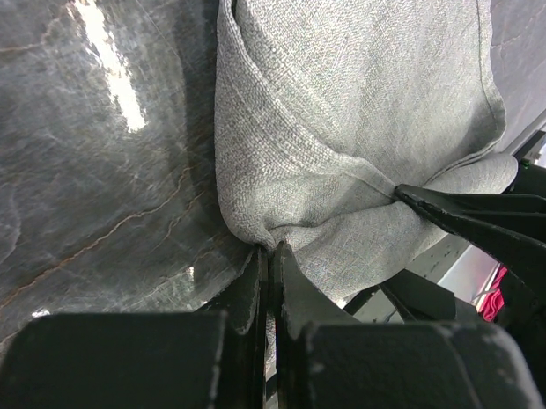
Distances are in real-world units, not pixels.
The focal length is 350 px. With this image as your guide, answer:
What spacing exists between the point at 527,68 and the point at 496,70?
0.272 feet

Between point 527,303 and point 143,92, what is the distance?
201 millimetres

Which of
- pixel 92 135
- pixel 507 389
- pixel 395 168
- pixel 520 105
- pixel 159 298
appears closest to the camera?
pixel 507 389

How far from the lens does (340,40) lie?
0.434ft

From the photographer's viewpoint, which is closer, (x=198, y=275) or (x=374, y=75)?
(x=198, y=275)

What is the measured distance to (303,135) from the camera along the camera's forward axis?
124mm

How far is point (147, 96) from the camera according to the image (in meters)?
0.09

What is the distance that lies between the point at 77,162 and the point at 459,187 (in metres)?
0.23

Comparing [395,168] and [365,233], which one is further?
[395,168]

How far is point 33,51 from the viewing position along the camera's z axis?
0.241ft

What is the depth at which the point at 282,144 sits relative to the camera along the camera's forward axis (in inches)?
4.74

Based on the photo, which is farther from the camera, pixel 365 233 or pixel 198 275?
pixel 365 233

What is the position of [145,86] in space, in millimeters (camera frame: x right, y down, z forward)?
(-34, -32, 92)

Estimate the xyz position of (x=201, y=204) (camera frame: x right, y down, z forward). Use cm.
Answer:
(-2.5, 0.0, 12.3)

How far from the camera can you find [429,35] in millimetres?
175

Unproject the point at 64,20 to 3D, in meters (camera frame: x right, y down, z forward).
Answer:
(-0.045, -0.040, 0.075)

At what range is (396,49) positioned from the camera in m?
0.16

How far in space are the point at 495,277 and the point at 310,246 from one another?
82.6 cm

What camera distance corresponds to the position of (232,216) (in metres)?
0.12

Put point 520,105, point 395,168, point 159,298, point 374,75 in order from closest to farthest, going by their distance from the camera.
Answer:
point 159,298 → point 374,75 → point 395,168 → point 520,105

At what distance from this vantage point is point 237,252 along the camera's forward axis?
0.482 feet

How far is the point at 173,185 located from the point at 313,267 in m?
0.07

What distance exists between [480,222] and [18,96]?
183 mm
